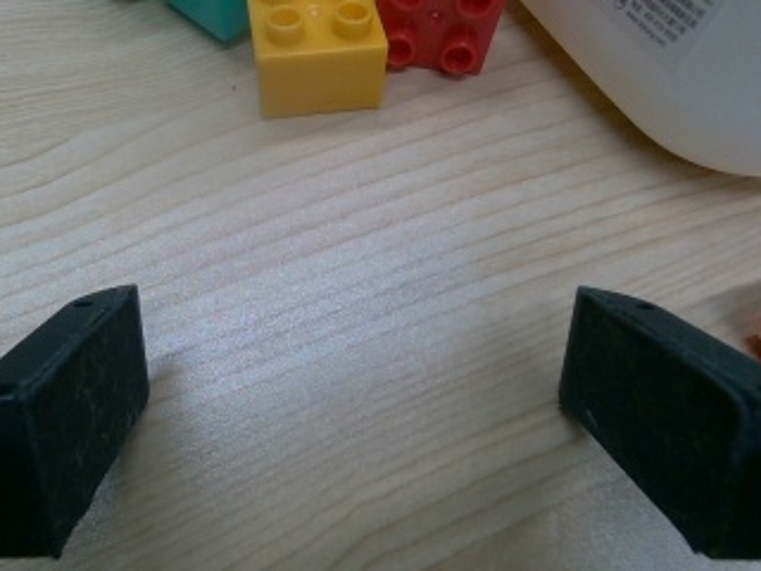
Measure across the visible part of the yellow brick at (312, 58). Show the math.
Real size: about 3.1 cm
Opposite edges: (255, 58), (384, 58)
Size in the image = 384 - 255 = 129 px
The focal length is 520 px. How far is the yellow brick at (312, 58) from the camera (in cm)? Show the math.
Distance = focal length * real size / size in the image = 520 * 3.1 / 129 = 12.5 cm
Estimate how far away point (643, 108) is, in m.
0.117
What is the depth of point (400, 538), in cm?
8.9
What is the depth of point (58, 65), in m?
0.145
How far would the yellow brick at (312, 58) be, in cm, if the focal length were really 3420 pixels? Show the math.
Distance = focal length * real size / size in the image = 3420 * 3.1 / 129 = 82.2 cm
